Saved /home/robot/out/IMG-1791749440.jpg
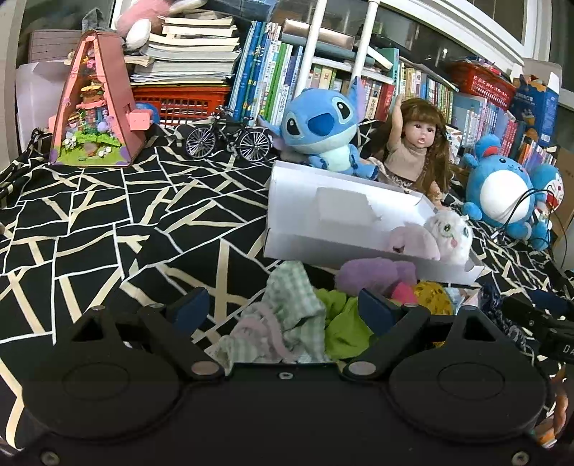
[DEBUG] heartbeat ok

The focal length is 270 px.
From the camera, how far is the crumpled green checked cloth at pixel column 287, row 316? ~6.2 in
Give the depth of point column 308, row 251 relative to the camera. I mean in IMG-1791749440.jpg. ~10.8 in
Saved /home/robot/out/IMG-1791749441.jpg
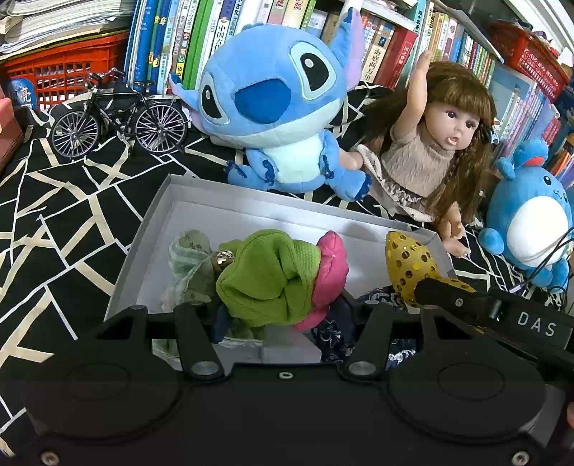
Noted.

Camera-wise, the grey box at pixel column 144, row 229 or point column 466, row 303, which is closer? point column 466, row 303
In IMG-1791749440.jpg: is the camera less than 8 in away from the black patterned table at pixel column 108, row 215 no
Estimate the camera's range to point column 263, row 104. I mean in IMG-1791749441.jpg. ~8.1 in
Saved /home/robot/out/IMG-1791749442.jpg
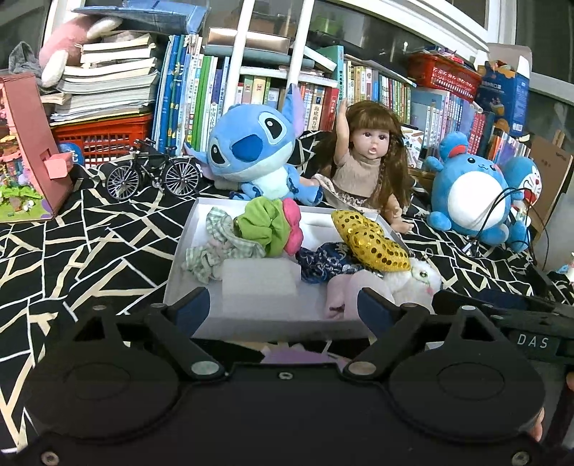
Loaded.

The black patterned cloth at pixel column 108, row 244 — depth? ~11.7 in
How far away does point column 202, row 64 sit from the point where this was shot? ~16.4 in
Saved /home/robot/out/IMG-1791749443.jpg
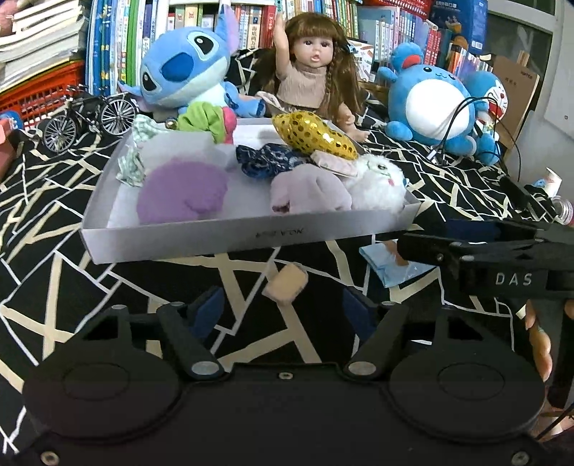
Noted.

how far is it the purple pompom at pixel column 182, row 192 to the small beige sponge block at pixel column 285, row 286 ~4.2 in
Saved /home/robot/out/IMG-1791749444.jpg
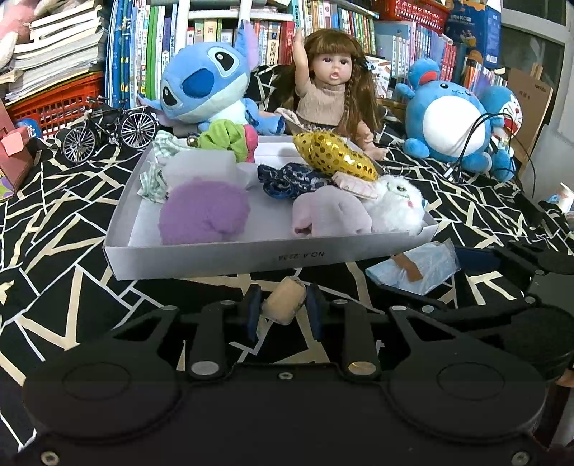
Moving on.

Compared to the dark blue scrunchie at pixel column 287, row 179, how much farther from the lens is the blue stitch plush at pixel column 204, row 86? ~2.3 in
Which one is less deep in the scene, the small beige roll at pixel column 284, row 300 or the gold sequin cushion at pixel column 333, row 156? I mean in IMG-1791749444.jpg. the small beige roll
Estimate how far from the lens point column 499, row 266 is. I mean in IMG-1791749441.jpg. ~13.6 in
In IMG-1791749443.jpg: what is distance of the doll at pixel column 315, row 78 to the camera ~16.4 in
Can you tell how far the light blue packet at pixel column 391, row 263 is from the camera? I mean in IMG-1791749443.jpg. ~8.0 in
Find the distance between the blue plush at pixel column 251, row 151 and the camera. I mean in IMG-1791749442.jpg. ~15.3 in
